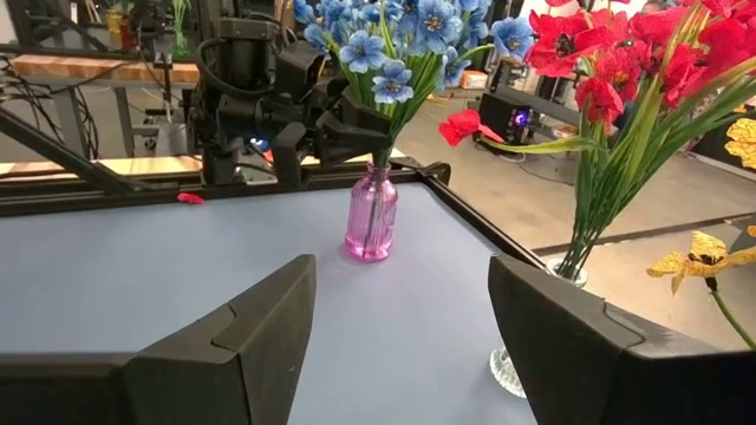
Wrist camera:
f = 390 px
- Relative to the hand, does the red flower at x=597, y=96 fall on the left or right?
= right
- How big a vertical shift, in the tool frame, aims the gripper at the red flower at x=597, y=96 (centimeters)?
= 4.2 up
